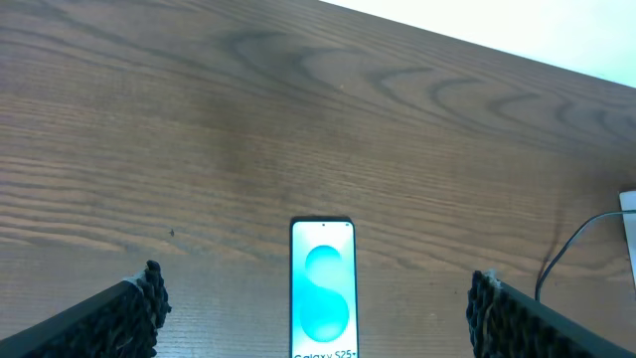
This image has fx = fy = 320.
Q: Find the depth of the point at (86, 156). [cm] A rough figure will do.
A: Roughly 32 cm.
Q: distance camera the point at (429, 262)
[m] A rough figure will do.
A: 0.40 m from the camera.
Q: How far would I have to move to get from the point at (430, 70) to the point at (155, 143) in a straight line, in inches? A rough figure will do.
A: Somewhere around 15 in.
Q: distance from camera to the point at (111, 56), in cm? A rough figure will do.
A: Its depth is about 35 cm.
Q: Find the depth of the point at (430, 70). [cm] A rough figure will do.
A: 47 cm.
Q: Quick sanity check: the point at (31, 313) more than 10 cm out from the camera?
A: yes
